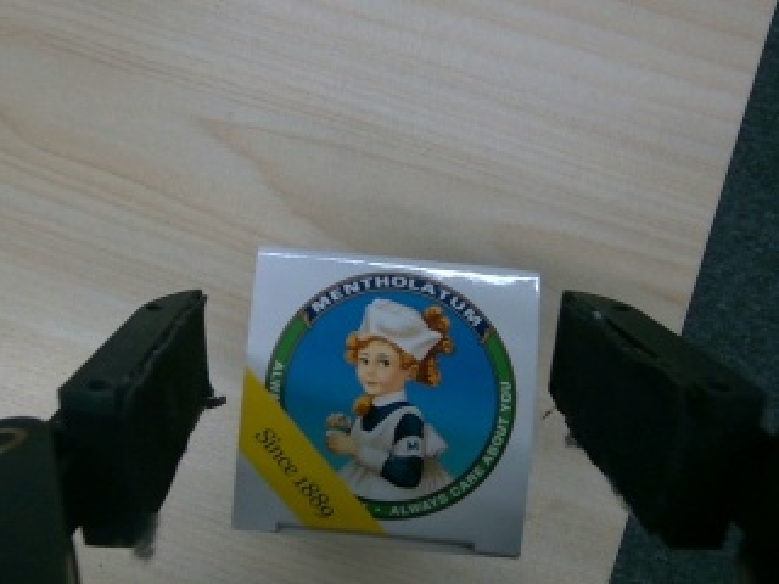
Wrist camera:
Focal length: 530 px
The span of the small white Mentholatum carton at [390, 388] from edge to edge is 4.5 centimetres.
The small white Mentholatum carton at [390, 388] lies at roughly 8.2 centimetres from the camera.
